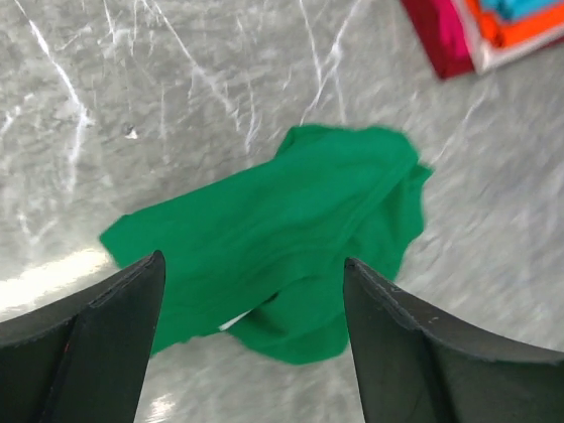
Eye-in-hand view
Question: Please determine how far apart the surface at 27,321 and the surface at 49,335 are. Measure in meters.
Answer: About 0.014 m

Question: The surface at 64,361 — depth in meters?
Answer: About 0.076 m

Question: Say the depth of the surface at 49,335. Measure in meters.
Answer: About 0.073 m

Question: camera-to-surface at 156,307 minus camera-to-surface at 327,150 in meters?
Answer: About -0.185 m

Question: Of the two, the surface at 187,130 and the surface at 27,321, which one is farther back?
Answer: The surface at 187,130

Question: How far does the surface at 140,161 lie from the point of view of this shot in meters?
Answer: About 0.343 m

